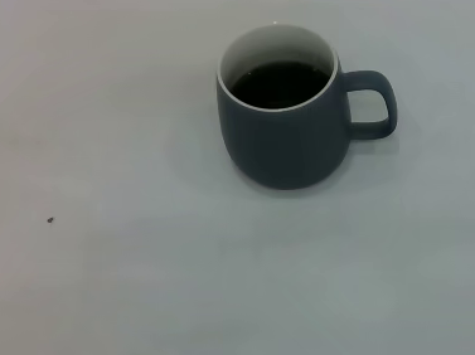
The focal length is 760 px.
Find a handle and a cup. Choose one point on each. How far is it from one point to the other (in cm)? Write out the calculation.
Handle: at (357, 81), depth ≈ 54.8 cm
Cup: at (287, 147), depth ≈ 52.6 cm
Gap across the image ≈ 7.0 cm
Depth gap = 54.8 - 52.6 = 2.2 cm
Distance = sqrt(gap across the image^2 + depth gap^2) = sqrt(7.0^2 + 2.2^2) = 7.3 cm
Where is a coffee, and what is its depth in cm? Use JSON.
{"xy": [281, 84], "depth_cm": 55.9}
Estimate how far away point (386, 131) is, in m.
0.59
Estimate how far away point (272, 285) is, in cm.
52.8
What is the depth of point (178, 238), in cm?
54.7
